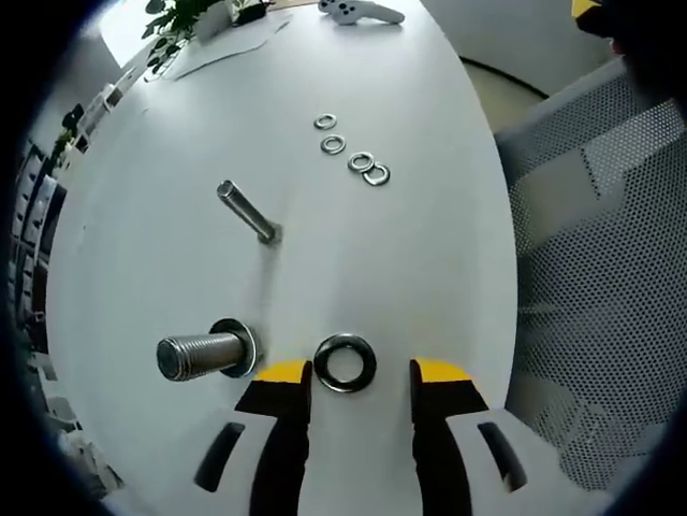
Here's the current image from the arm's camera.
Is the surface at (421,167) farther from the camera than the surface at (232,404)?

yes

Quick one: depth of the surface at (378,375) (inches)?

4.8 inches

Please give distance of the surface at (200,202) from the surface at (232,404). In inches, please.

6.3 inches

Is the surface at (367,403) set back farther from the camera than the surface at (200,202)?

no

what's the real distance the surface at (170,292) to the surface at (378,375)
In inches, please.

6.6 inches

